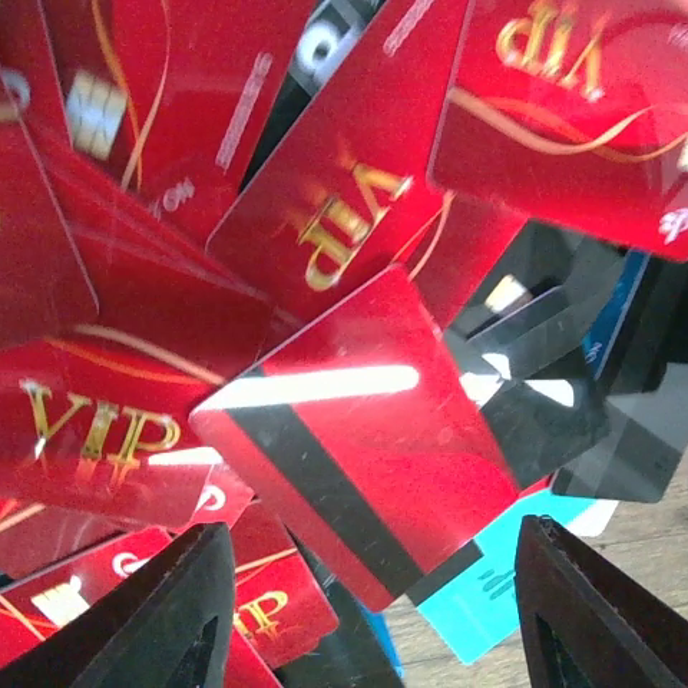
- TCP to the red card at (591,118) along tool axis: 6.5 cm
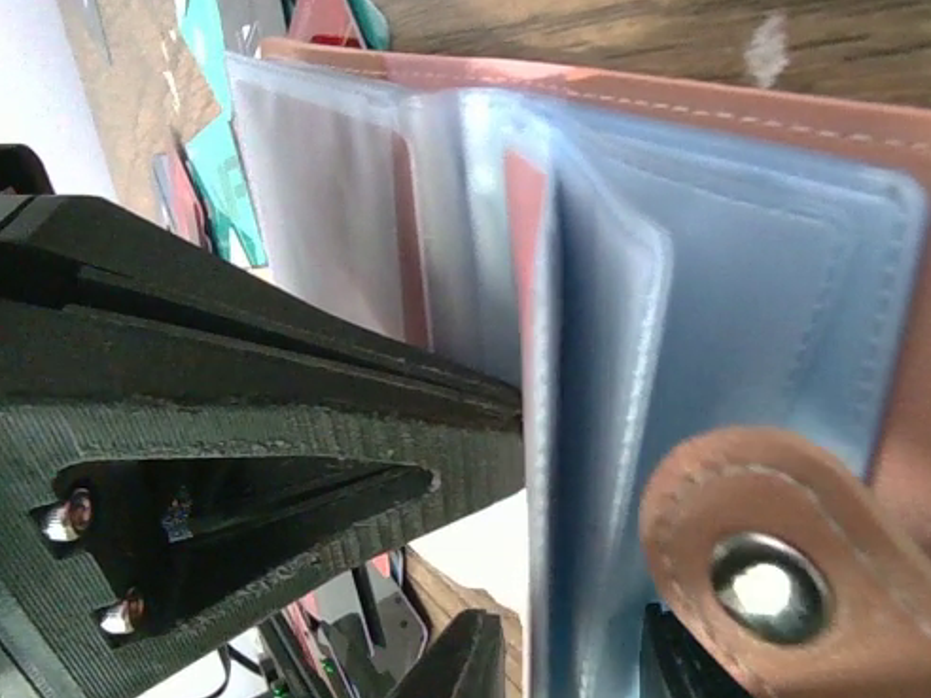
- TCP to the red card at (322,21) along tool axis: 8.8 cm
